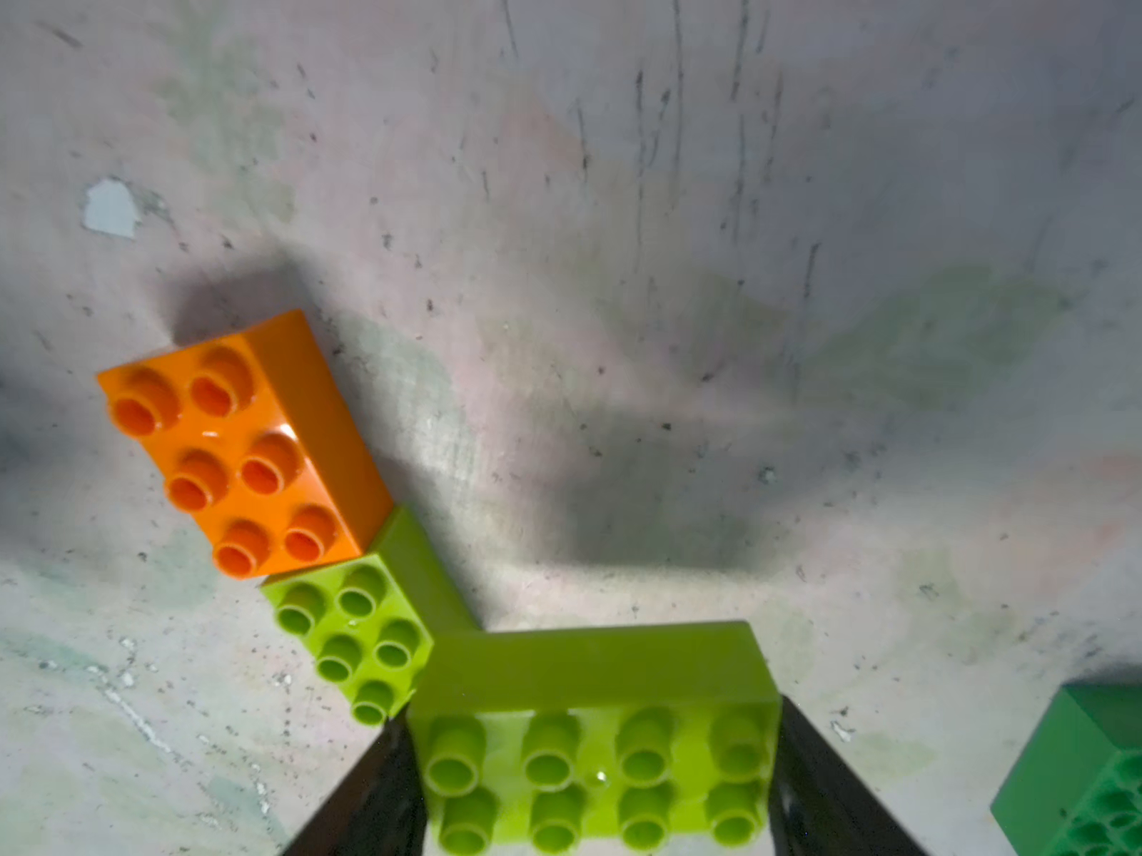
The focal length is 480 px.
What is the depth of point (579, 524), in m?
0.12
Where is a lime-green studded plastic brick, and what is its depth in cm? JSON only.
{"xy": [603, 732], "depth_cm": 7.8}
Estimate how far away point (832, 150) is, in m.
0.09
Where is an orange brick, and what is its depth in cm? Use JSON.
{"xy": [232, 408], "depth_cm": 8.7}
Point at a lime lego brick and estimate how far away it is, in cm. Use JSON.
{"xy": [370, 610], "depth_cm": 10.7}
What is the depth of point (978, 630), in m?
0.14
